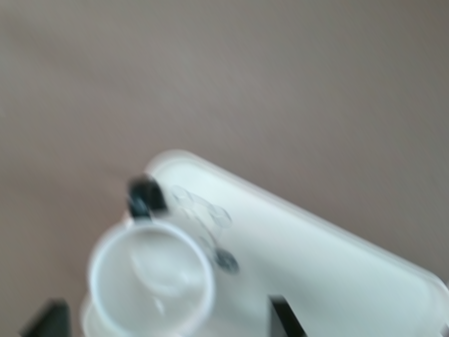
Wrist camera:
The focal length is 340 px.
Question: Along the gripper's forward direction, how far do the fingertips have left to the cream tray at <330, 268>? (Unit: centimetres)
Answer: roughly 15.6 cm

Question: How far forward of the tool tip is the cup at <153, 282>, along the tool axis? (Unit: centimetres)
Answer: roughly 17.5 cm

